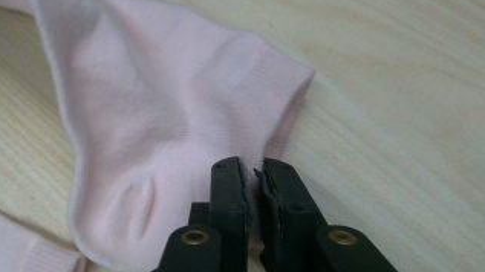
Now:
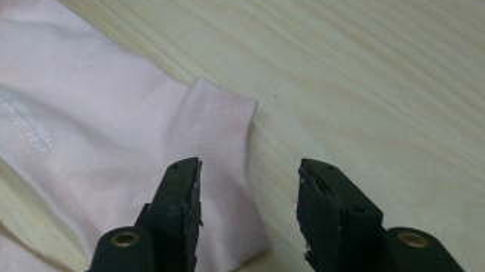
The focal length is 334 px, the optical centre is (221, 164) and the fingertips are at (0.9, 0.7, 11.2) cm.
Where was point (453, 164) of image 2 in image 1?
[481, 86]
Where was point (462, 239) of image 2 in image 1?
out of view
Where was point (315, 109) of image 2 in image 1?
[318, 35]
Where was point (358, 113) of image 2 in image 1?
[368, 37]
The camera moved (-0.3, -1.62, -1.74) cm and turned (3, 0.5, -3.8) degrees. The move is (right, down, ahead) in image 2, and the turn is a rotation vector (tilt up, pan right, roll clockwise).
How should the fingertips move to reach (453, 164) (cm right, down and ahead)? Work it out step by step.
Match in image 1: (481, 86)
Lens distortion: small
Corrected for the turn = (481, 86) rotated by (-3, -0.5, 3.8) degrees = (478, 122)
Shift in y = 122 - 164 = -42 px
Pixels from centre = 122 - 164 = -42 px
Depth = (focal length × move down - pixels from centre × move ahead) / shift = (334 × (-1.62) - (-42) × (-1.74)) / (-42) = (-541.08 - 73.08) / (-42) = -614.16 / (-42) = 14.6 cm
Right of the camera ≈ 10.3 cm
Down from the camera ≈ 0.0 cm
From the fingertips = (right, down, depth) - fingertips = (10.3, 0.0, 14.6) - (0.9, 0.7, 11.2) = (9.4, -0.7, 3.4) cm
Between the fingers? no
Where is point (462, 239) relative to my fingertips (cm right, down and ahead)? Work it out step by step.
Match in image 1: out of view, so can't triangulate
Depth by eye ≈ 13.3 cm
Right of the camera = (x - centre x) × depth / focal length = (462 - 221) × 13.3 / 334 = 9.6 cm
Down from the camera = (y - centre y) × depth / focal length = (239 - 164) × 13.3 / 334 = 3.0 cm
From the fingertips = (right, down, depth) - fingertips = (9.6, 3.0, 13.3) - (0.9, 0.7, 11.2) = (8.7, 2.3, 2.1) cm
Between the fingers? no
